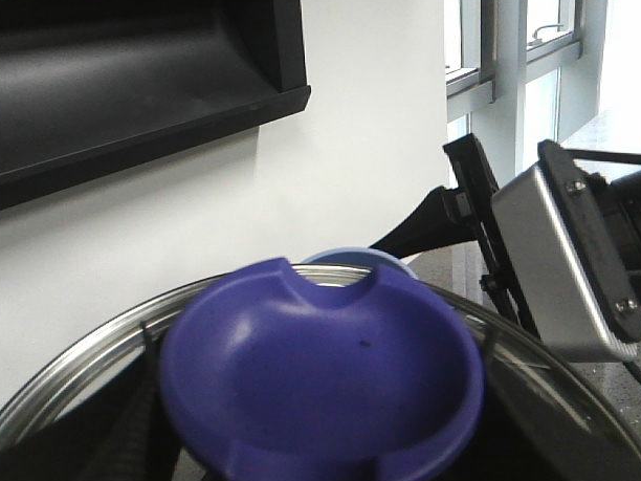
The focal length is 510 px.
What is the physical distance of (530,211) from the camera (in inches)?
7.94

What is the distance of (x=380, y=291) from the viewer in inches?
4.65

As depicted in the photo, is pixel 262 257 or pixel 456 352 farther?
pixel 262 257

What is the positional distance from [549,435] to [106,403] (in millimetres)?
64

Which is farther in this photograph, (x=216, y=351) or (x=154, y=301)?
(x=154, y=301)

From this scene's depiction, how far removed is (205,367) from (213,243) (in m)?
0.420

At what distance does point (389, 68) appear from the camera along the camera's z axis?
0.662 m

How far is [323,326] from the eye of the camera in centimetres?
11.5

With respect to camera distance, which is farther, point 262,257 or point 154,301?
point 262,257

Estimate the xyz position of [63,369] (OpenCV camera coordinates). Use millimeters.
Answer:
(-75, 37, 153)

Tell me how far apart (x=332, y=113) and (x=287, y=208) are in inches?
4.92

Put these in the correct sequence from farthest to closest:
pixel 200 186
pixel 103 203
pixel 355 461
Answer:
1. pixel 200 186
2. pixel 103 203
3. pixel 355 461

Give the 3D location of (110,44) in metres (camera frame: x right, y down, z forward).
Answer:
(-0.150, -0.140, 0.365)

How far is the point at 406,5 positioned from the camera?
2.154ft

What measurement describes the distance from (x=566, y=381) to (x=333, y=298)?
0.273 feet

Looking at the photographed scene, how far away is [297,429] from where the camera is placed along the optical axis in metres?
0.099

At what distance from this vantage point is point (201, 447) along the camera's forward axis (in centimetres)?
8.3

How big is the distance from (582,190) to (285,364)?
140mm

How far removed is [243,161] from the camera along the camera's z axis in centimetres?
51.9

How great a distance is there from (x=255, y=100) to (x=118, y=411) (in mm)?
385

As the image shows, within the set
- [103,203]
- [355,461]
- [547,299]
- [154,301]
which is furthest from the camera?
[103,203]

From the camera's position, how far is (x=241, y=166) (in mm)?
518

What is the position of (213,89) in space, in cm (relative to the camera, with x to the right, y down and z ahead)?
(-8.7, -12.3, 41.5)
